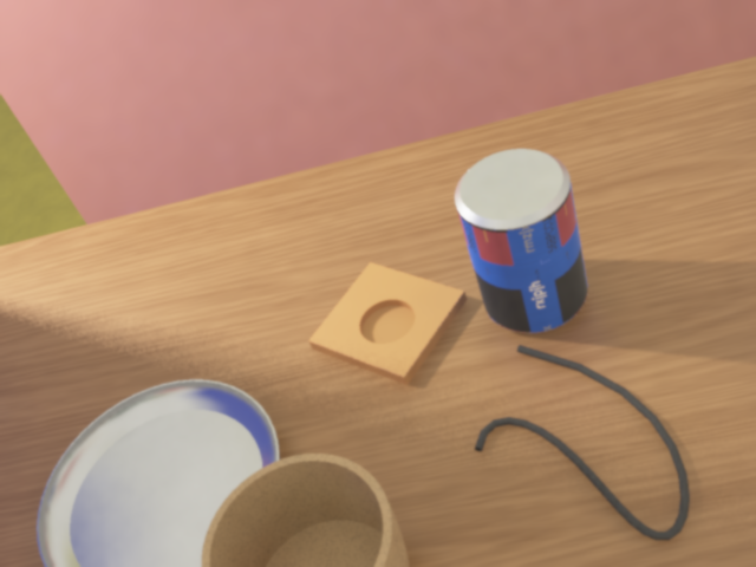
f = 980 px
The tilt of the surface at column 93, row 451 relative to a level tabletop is 25°.
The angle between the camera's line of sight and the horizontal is 45°.
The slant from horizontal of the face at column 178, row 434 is 0°.
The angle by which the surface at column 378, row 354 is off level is 0°.
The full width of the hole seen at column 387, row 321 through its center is 4 cm.
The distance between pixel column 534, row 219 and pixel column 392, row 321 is 16 cm.
